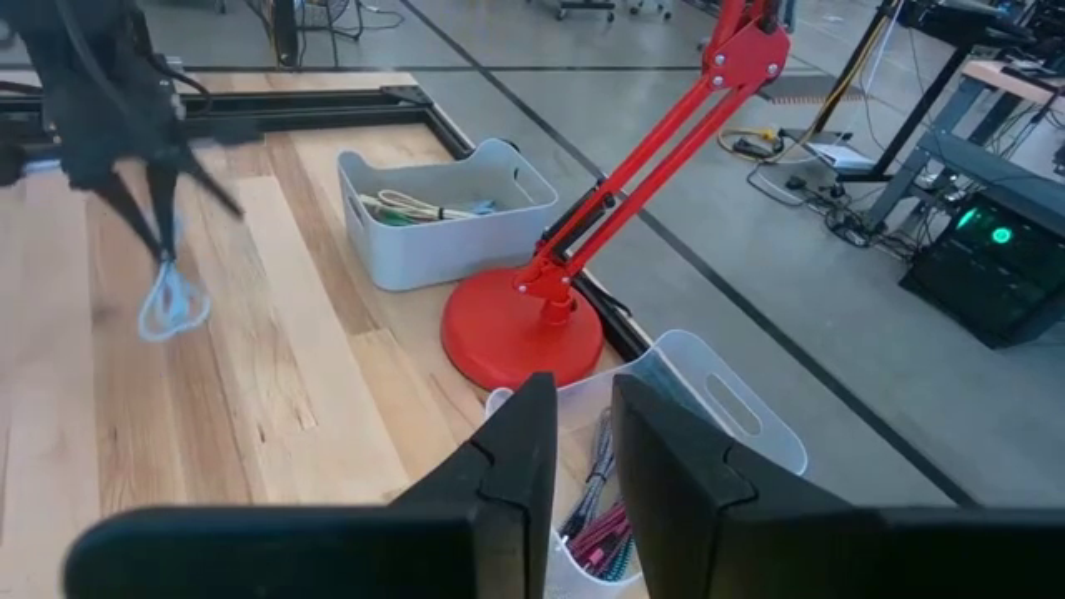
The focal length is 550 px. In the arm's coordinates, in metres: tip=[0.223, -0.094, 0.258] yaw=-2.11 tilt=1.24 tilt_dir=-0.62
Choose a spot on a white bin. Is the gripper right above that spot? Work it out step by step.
White bin: at (435, 252)
Going straight down, the gripper lands: below the picture
Error right in the picture ≈ -0.056 m
Error up in the picture ≈ 0.344 m
Picture right, in the arm's axes = (cos(yaw), sin(yaw)) = (cos(-2.11), sin(-2.11)) = (-0.513, -0.858)
Picture up, in the arm's axes = (-sin(yaw), cos(yaw)) = (0.858, -0.513)
Move = error right × picture right + error up × picture up = -0.056 × (-0.513, -0.858) + 0.344 × (0.858, -0.513) = (0.324, -0.128) m
Goal = tip + move = (0.223, -0.094) + (0.324, -0.128) = (0.547, -0.222) m
Length of the move = √(0.324² + (-0.128)²) = 0.348 m
Lined up (within 0.02 m)? 0.348 ≥ 0.02, so no
